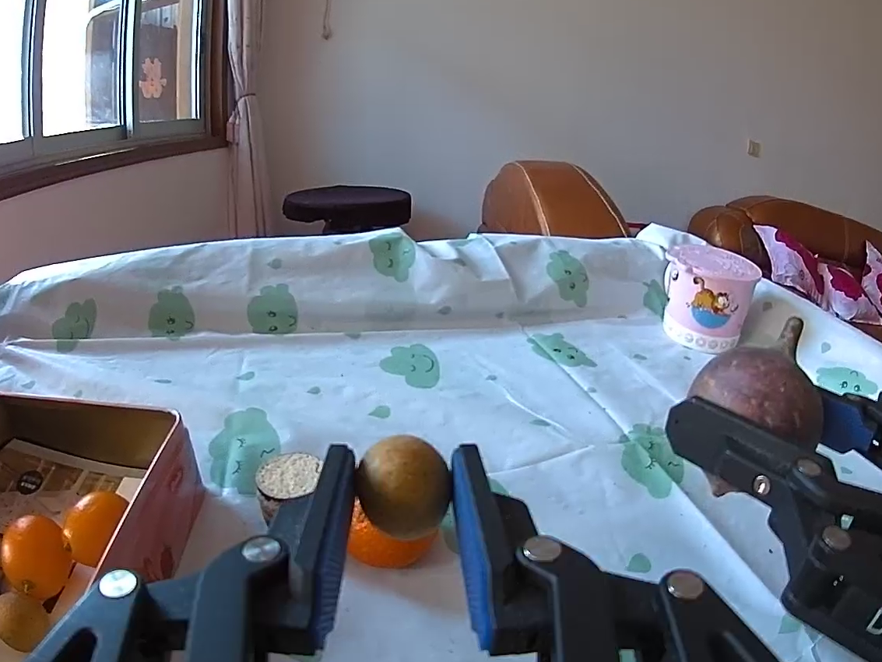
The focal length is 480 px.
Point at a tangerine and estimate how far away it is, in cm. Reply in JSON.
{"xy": [370, 546], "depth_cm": 18.0}
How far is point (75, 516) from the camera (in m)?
0.16
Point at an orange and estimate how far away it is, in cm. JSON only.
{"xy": [93, 518], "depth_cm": 16.0}
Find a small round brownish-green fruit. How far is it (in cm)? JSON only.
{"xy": [400, 479], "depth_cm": 11.1}
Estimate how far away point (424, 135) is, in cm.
234.7
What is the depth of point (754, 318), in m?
0.41
